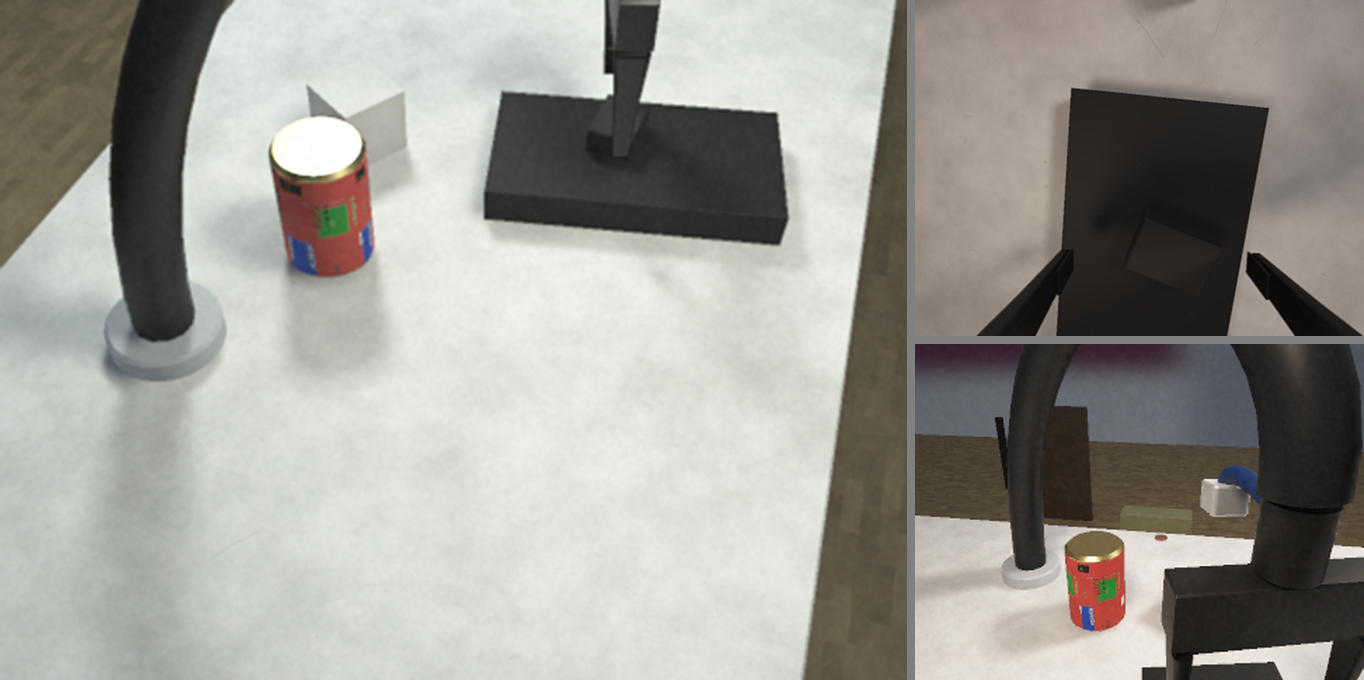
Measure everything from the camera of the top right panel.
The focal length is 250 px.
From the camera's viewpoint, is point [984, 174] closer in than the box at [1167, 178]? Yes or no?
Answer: no
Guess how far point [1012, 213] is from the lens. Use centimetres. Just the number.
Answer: 22.8
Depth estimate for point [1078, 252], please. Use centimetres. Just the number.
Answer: 19.5
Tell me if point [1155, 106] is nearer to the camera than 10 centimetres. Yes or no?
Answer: no
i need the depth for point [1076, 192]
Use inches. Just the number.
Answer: 7.4
